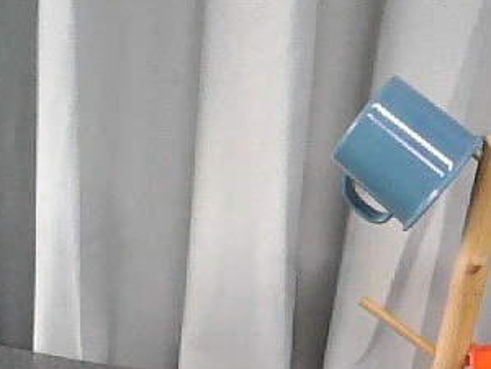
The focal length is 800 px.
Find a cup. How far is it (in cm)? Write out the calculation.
Pixel: (403, 150)
Opposite edges: (354, 123), (441, 192)
Span in pixels = sqrt((441 - 354)^2 + (192 - 123)^2) = 111 px
Real span ≈ 6.6 cm
Distance from the camera = focal length * real span / span in pixels = 800 * 6.6 / 111 = 47.6 cm
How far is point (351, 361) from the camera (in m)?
0.716
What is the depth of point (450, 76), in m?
0.597
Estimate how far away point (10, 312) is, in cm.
76.8
